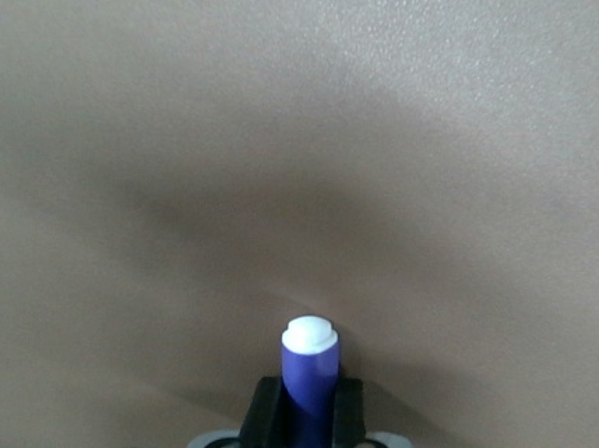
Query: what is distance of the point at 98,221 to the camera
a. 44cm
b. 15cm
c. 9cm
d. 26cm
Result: b. 15cm
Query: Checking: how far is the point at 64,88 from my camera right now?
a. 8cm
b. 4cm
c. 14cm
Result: c. 14cm
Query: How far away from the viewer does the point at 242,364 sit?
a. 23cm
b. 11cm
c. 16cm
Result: c. 16cm
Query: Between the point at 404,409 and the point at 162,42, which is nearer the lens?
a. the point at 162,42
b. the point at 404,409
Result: a. the point at 162,42
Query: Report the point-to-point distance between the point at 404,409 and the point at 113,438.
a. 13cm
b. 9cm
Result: b. 9cm
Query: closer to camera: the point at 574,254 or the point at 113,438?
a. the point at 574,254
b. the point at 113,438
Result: a. the point at 574,254
